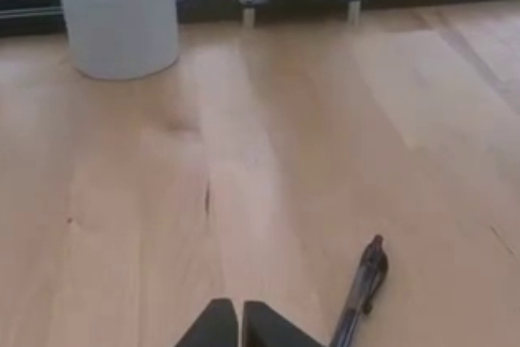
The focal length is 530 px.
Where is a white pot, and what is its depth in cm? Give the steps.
Pixel: (121, 23)
Edges: (67, 26), (176, 15)
Size in the image = sqrt((176 - 67)^2 + (26 - 15)^2) = 110 px
Real size ≈ 9.6 cm
Depth = focal length * real size / size in the image = 530 * 9.6 / 110 = 46.3 cm
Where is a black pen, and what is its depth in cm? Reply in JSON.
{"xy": [373, 267], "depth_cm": 28.7}
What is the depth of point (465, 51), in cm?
47.1
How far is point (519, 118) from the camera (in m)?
0.39
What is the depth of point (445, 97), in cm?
41.9
